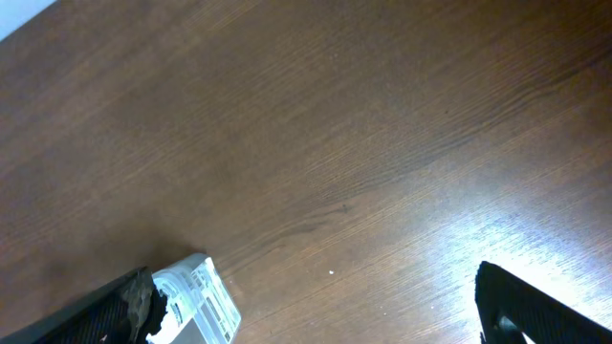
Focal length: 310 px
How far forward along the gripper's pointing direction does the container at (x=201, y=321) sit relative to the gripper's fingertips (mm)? I'd say 148 mm.
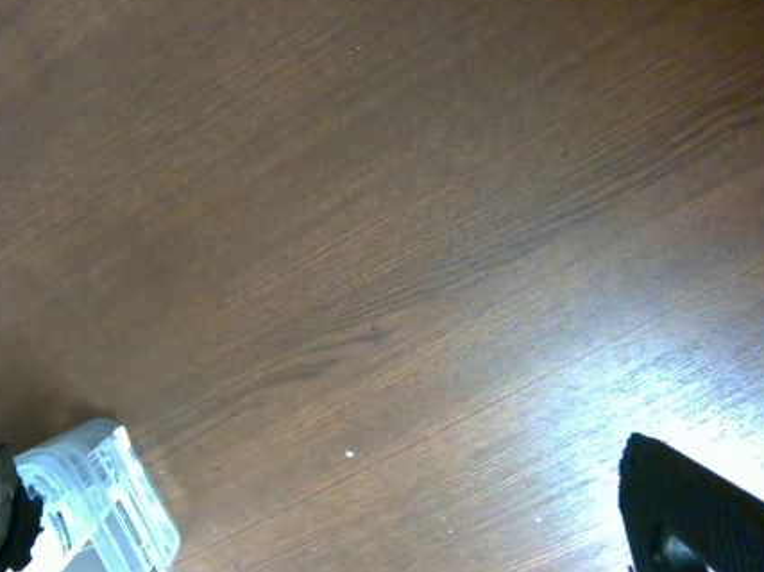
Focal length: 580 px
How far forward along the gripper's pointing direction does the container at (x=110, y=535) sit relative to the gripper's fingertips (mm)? I'd say 157 mm.
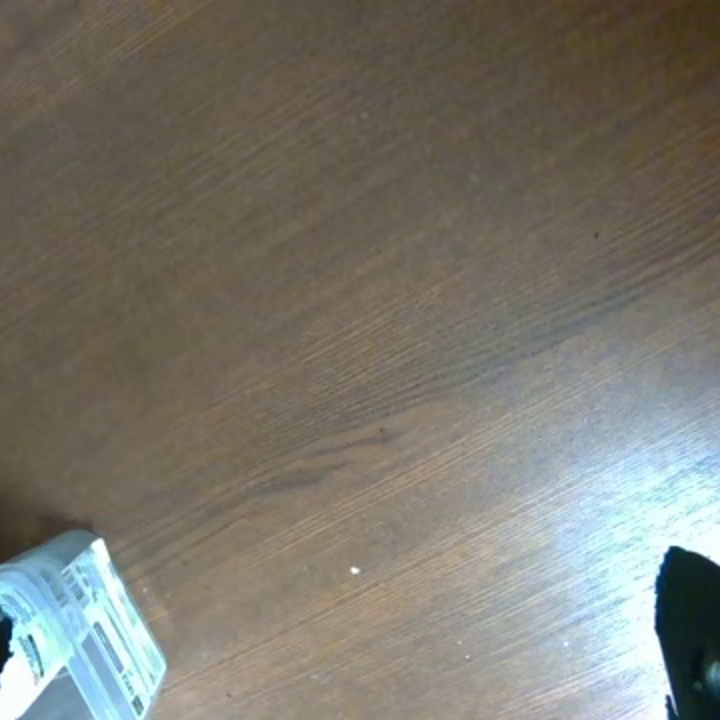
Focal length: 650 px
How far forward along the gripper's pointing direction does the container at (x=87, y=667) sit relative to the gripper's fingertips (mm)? I'd say 153 mm.
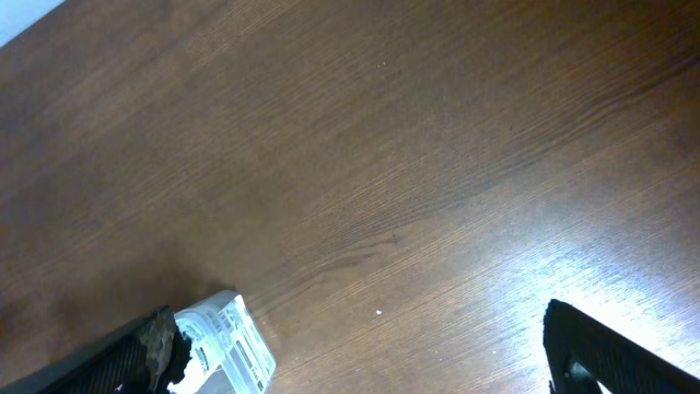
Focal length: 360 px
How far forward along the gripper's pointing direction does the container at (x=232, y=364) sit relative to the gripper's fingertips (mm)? I'd say 153 mm.
